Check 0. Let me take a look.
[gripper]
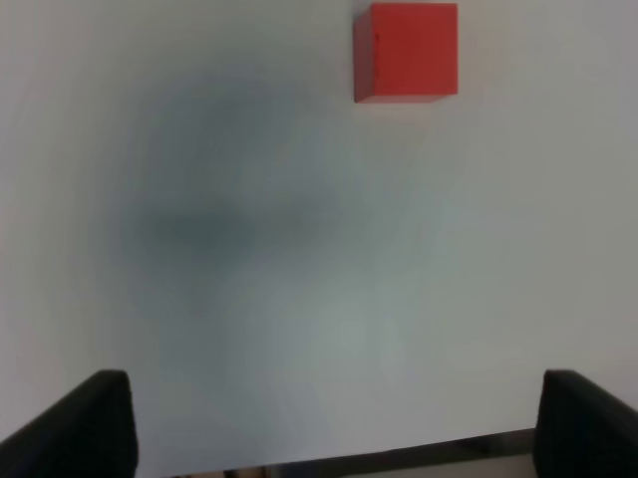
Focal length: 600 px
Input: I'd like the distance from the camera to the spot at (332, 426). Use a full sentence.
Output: The camera is separated from the spot at (332, 426) by 33.8 cm.
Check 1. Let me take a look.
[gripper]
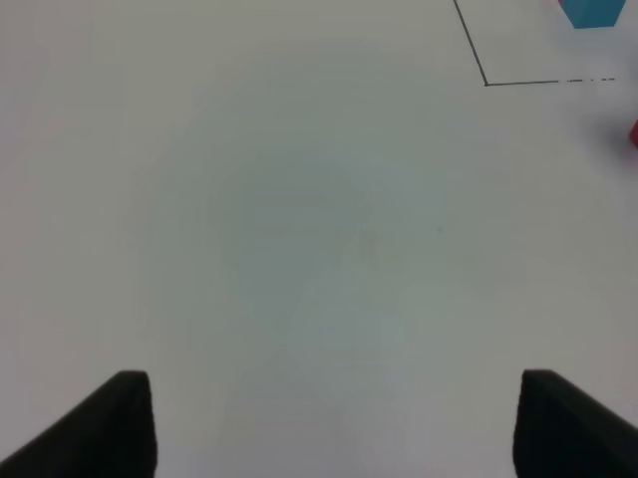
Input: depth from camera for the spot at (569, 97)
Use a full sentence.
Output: Along the camera's viewing axis, the spot at (569, 97) is 52.4 cm out.
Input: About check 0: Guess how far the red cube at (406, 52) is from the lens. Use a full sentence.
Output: The distance from the camera to the red cube at (406, 52) is 28.4 cm.
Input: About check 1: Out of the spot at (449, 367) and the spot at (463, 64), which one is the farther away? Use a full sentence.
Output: Comparing how far the spot at (449, 367) and the spot at (463, 64) are from the camera, the farther is the spot at (463, 64).
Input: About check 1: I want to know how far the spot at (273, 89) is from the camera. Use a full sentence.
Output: The spot at (273, 89) appears at a camera distance of 51.1 cm.
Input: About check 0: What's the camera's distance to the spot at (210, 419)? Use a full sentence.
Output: The spot at (210, 419) has a depth from the camera of 32.3 cm.
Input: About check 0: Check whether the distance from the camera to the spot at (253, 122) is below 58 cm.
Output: yes
